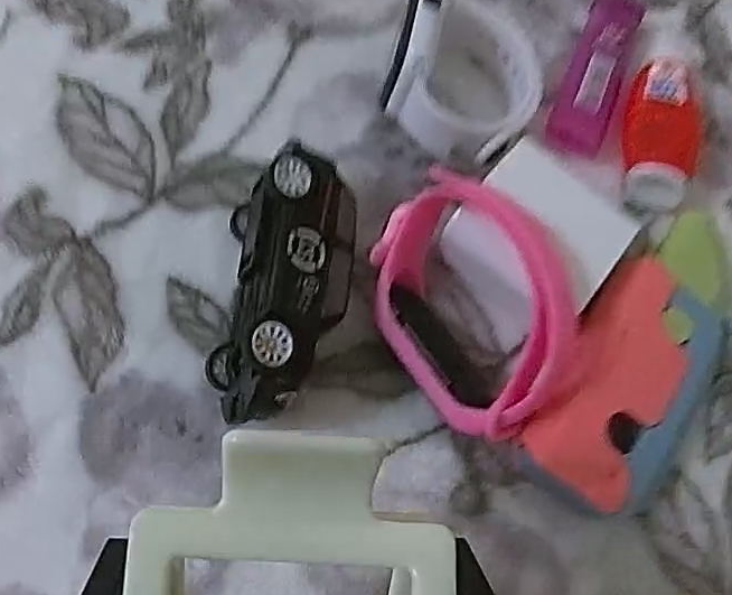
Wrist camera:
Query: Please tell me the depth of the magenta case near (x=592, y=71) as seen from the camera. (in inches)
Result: 9.0in
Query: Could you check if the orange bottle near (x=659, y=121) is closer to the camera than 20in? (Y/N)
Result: Y
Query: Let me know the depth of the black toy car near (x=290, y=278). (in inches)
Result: 6.6in
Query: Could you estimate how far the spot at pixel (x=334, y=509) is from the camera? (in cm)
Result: 10.0cm
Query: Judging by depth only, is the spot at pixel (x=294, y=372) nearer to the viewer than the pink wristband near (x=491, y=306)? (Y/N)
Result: Y
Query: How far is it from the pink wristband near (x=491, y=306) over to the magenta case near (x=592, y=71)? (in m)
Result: 0.097m
